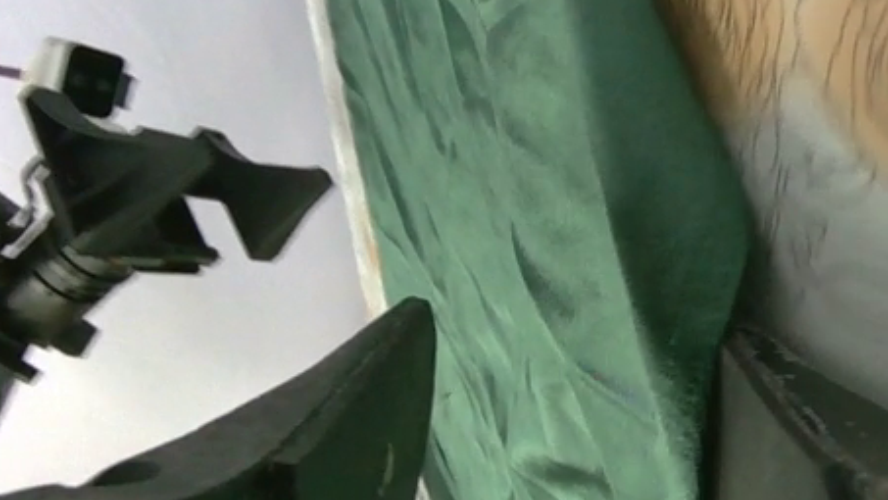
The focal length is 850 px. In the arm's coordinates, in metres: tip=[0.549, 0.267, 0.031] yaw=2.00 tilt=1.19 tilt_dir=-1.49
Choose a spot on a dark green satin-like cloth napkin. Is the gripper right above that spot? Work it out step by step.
Dark green satin-like cloth napkin: pixel (555, 193)
Where the gripper would land: (617, 290)
Gap right in the image ≈ -0.027 m
Gap up in the image ≈ 0.005 m
Image right, in the arm's axes = (cos(yaw), sin(yaw)) = (cos(2.00), sin(2.00)) = (-0.416, 0.909)
Image up, in the arm's axes = (-sin(yaw), cos(yaw)) = (-0.909, -0.416)
Move = gap right * image right + gap up * image up = -0.027 * (-0.416, 0.909) + 0.005 * (-0.909, -0.416) = (0.007, -0.027) m
New position = tip + move = (0.549, 0.267) + (0.007, -0.027) = (0.556, 0.240) m
Distance to move = sqrt(0.007^2 + (-0.027)^2) = 0.028 m
Lined up (within 0.02 m)? 0.028 >= 0.02, so no
